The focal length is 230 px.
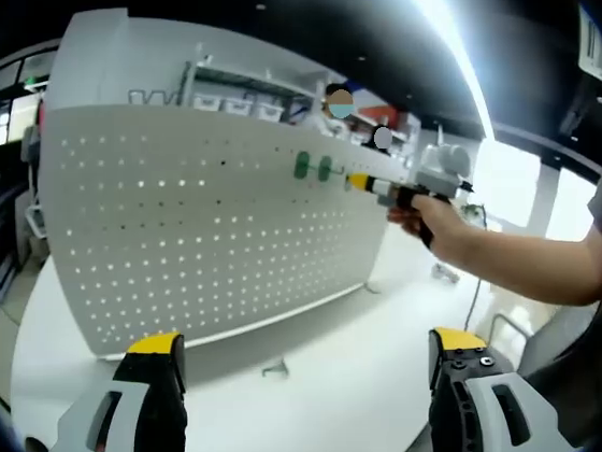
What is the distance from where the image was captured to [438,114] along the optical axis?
3.770 metres

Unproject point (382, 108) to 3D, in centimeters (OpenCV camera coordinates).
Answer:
(164.7, -240.6, 401.2)

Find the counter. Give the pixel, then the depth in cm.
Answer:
(323, 417), 25.1 cm

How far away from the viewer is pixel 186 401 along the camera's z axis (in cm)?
22.7

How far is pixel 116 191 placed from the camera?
19.4 cm

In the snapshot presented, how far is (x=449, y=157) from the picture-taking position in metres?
0.243

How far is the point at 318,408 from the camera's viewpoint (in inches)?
10.49

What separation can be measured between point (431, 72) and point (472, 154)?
2.479 metres

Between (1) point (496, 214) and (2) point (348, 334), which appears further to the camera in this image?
(1) point (496, 214)

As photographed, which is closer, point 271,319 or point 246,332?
point 246,332

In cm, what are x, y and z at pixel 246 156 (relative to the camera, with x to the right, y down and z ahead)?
(-7.2, -9.2, 28.8)

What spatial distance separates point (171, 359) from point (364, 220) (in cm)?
50.6

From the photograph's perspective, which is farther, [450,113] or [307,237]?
[450,113]

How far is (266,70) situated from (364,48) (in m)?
1.453

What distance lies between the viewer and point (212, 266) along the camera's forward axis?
1.028 ft

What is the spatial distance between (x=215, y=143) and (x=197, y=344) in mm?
334

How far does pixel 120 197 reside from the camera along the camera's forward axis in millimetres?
200

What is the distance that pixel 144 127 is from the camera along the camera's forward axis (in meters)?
0.190
